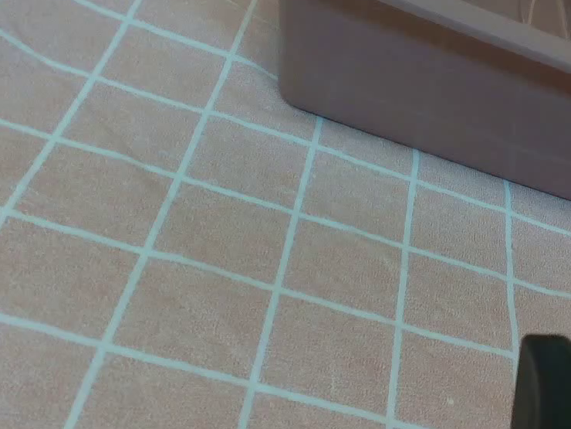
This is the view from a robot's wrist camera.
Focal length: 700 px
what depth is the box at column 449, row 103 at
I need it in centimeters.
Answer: approx. 28.6 cm
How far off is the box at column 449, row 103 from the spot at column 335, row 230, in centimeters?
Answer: approx. 7.3 cm
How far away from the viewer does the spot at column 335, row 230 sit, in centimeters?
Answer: approx. 27.6 cm
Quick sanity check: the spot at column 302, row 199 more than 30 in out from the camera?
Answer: no
